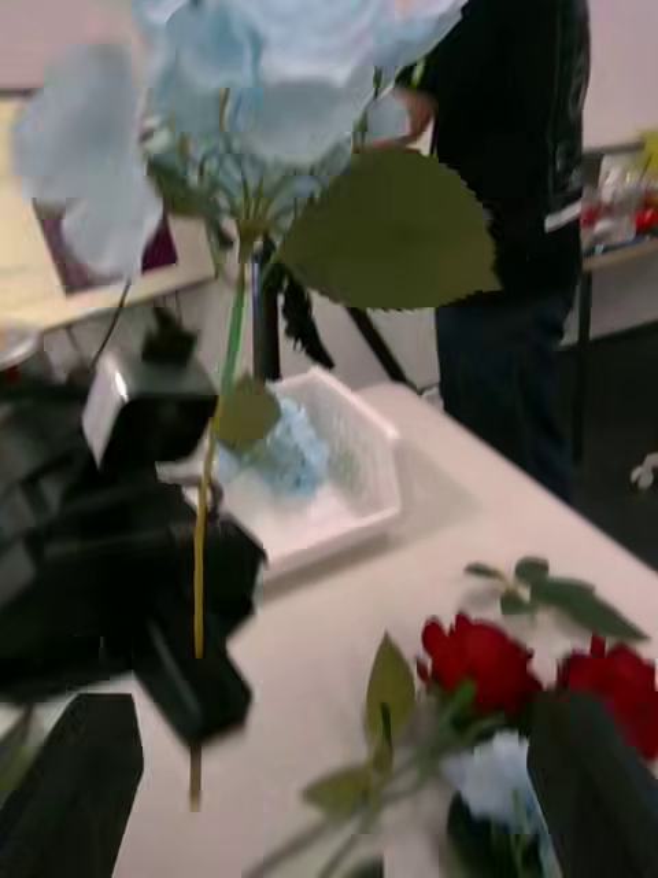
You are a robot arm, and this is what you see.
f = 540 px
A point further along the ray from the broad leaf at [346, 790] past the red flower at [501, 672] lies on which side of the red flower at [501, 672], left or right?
right
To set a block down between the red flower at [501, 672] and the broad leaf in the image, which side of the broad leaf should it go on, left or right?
right
